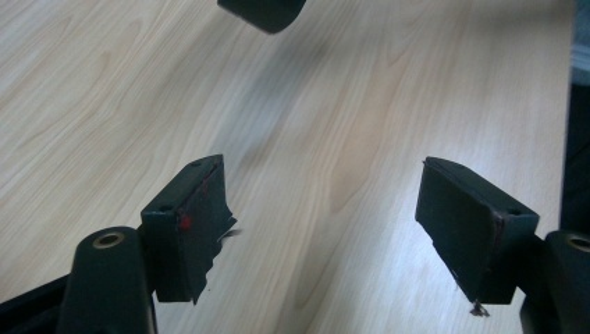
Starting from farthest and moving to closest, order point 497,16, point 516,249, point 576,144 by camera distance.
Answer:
1. point 497,16
2. point 576,144
3. point 516,249

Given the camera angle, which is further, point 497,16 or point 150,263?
point 497,16

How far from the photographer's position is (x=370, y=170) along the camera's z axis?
19.7 centimetres

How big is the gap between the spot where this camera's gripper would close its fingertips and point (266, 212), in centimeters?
8.2

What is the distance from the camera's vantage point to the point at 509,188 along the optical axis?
0.617 ft

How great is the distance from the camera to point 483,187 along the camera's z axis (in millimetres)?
79

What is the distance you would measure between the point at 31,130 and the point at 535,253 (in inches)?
11.76

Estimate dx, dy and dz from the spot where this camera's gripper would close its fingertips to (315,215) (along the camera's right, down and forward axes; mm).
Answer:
(3, 22, 73)

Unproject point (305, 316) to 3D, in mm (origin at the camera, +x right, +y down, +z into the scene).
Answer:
(6, 80, 162)

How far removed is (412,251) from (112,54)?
0.905 ft

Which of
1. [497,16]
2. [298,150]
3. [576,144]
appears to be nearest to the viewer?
[298,150]

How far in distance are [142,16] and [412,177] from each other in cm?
26.9

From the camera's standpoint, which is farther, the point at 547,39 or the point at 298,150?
the point at 547,39

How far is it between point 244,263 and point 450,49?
0.224 m

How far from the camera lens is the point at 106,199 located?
7.73 inches

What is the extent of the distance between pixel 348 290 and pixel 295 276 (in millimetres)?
30

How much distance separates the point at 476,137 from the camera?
0.205 metres

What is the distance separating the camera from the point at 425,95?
0.221 meters

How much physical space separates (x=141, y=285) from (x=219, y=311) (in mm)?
125

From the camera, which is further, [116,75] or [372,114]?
[116,75]

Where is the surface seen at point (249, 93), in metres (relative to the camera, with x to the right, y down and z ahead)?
(-0.034, -0.055, 0.228)

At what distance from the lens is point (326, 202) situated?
18.9cm

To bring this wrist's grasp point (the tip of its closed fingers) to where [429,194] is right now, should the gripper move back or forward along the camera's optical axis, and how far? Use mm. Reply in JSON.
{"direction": "back", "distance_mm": 19}

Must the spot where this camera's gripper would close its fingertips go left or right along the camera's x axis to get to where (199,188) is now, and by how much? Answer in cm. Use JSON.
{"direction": "left", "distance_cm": 3.5}

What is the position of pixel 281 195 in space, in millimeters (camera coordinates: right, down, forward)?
(-8, 18, 192)

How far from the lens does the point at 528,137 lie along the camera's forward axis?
20.3 centimetres

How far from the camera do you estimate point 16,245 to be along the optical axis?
0.610 feet
